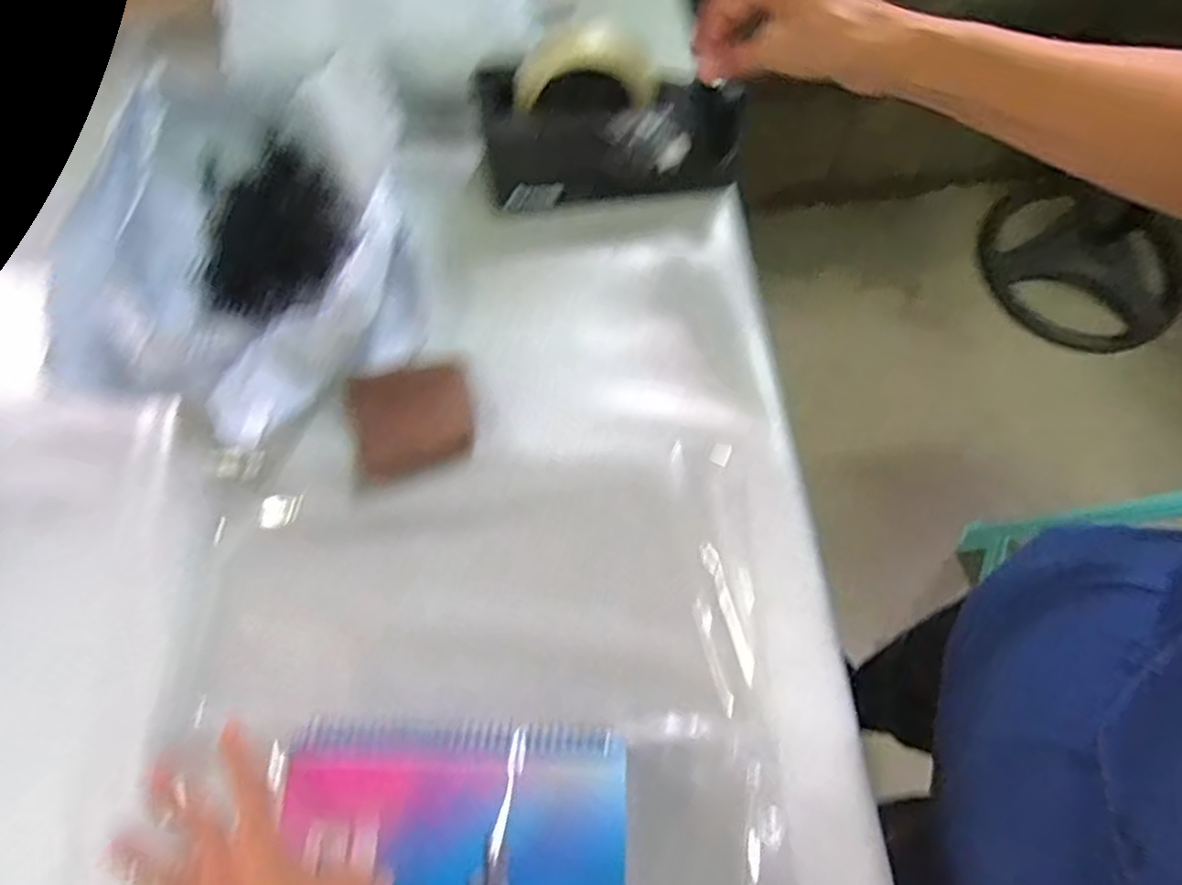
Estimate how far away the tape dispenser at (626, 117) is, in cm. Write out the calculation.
Edges: (476, 101), (745, 101)
Actual span ~ 21.0 cm
Span in the image = 745 - 476 = 269 px
Focal length ~ 690 px
Distance = focal length * actual span / span in the image = 690 * 21.0 / 269 = 53.9 cm
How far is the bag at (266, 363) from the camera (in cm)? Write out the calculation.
Edges: (231, 77), (231, 447)
Actual span ~ 28.3 cm
Span in the image = 447 - 77 = 370 px
Distance = focal length * actual span / span in the image = 690 * 28.3 / 370 = 52.8 cm
